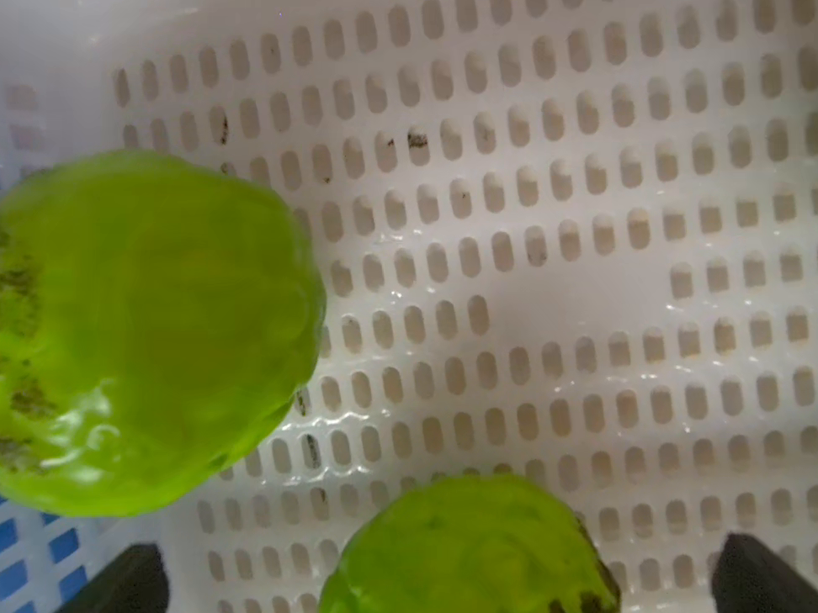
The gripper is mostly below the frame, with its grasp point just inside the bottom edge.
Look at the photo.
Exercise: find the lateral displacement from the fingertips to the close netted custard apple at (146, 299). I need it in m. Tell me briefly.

Roughly 0.05 m to the left.

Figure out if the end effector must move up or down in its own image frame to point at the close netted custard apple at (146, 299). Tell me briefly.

Up, in the camera frame.

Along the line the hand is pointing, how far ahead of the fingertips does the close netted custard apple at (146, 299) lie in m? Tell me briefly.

Estimated 0.03 m.

